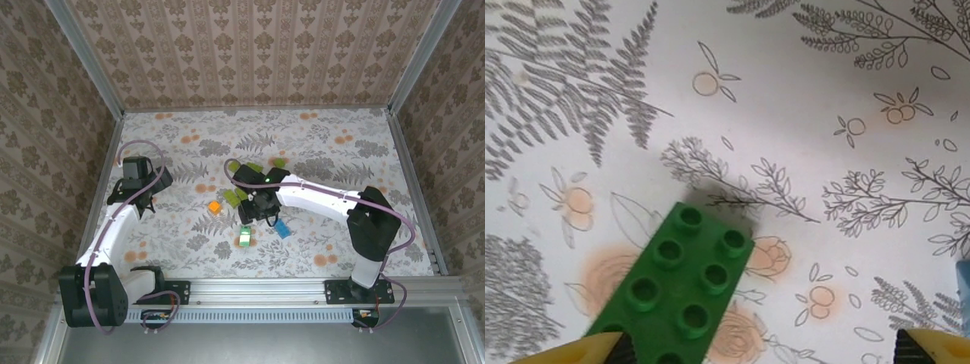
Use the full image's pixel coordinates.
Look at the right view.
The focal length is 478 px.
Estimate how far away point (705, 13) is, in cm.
15.4
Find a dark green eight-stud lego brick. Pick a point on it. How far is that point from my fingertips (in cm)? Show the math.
Where the fingertips would meet: pixel (766, 352), depth ≈ 9.3 cm
Dark green eight-stud lego brick: pixel (672, 312), depth ≈ 12.9 cm
Ahead = object depth − fingertip depth = 12.9 − 9.3 = 3.6 cm
Right of the fingertips ≈ -2.5 cm
Down from the fingertips ≈ 0.3 cm
Distance = √(ahead² + right² + down²) = √(3.6² + (-2.5)² + 0.3²) = 4.4 cm
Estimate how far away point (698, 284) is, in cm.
13.9
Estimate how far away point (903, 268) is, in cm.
16.8
